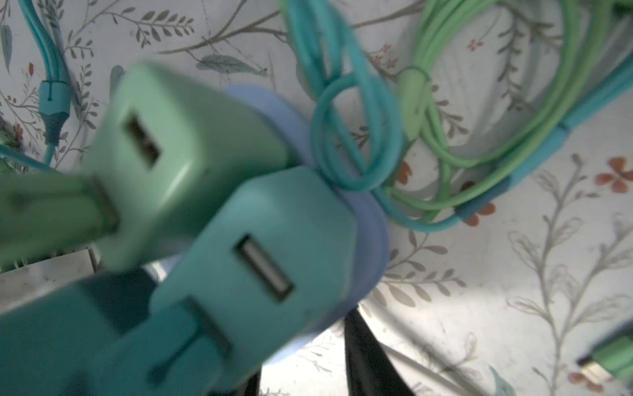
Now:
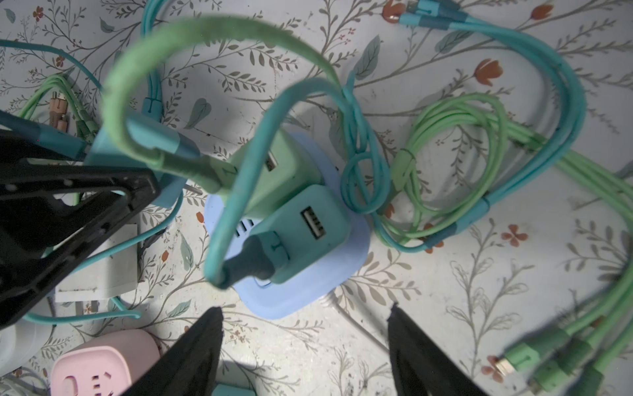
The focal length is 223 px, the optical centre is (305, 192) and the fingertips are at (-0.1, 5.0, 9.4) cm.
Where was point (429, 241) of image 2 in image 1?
[468, 207]
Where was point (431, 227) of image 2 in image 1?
[471, 186]
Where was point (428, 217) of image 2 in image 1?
[463, 170]
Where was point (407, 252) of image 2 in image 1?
[438, 230]
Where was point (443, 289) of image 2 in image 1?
[500, 275]
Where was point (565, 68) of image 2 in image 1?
out of view
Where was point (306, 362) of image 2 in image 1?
[320, 386]
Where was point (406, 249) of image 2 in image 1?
[433, 227]
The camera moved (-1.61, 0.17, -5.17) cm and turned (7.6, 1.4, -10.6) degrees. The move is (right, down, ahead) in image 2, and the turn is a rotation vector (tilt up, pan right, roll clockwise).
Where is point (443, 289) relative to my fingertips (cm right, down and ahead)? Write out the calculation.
Match in image 1: (500, 275)
Lens distortion: small
With the camera's turn undone = (500, 275) rotated by (-7.6, -1.4, 10.6) degrees = (482, 345)
Disparity in y = 345 − 289 = 56 px
Pixels from centre = 345 − 192 = 153 px
Depth = (focal length × move down − pixels from centre × move ahead) ÷ disparity = (223 × 0.17 − 153 × (-5.17)) ÷ 56 = (37.91 − (-791.01)) ÷ 56 = 828.92 ÷ 56 = 14.8 cm
Right of the camera ≈ 9.2 cm
Down from the camera ≈ 6.1 cm
From the fingertips = (right, down, depth) − fingertips = (9.2, 6.1, 14.8) − (-0.1, 5.0, 9.4) = (9.3, 1.1, 5.4) cm
Would closing now pinch that exact spot? no
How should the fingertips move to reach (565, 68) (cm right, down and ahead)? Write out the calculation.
Match in image 1: out of view, so can't triangulate
Depth ≈ 12.0 cm
Right of the camera ≈ 14.1 cm
Down from the camera ≈ -6.3 cm
From the fingertips = (right, down, depth) − fingertips = (14.1, -6.3, 12.0) − (-0.1, 5.0, 9.4) = (14.2, -11.3, 2.6) cm
Would closing now pinch that exact spot? no
